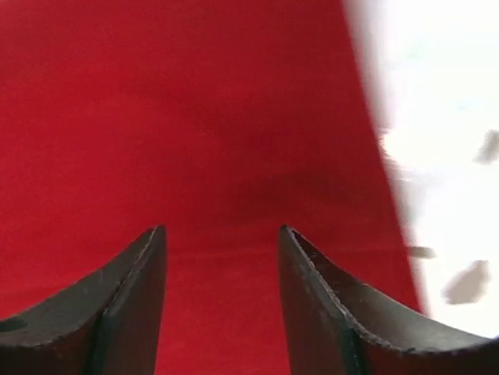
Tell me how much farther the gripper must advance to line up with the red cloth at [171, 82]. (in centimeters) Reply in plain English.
Roughly 5.6 cm.
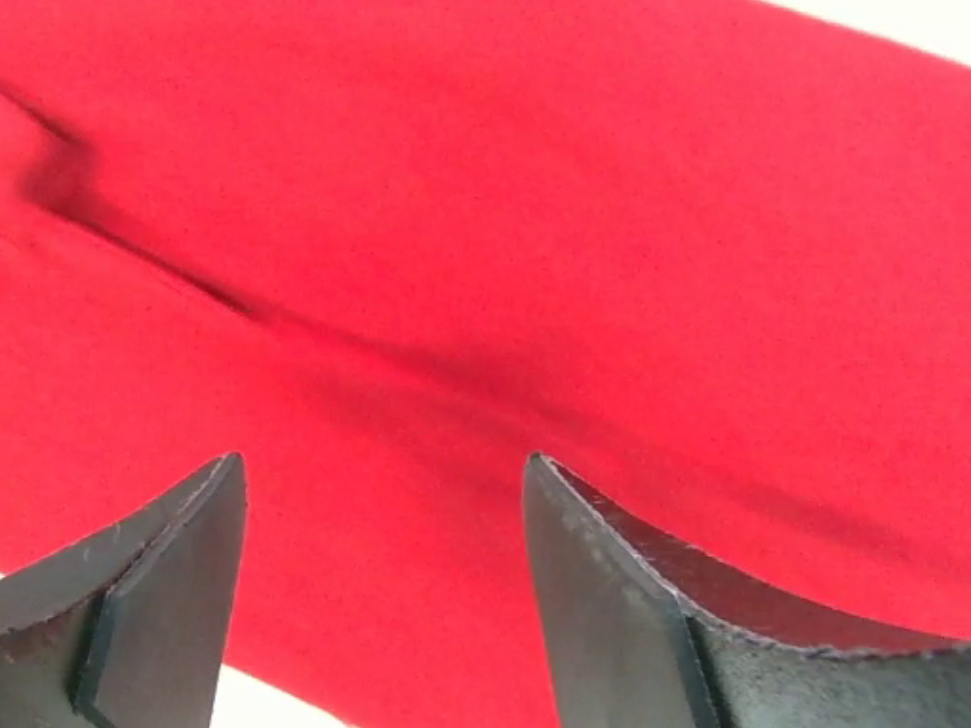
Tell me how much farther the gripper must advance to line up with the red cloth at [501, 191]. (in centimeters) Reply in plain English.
Roughly 8.2 cm.
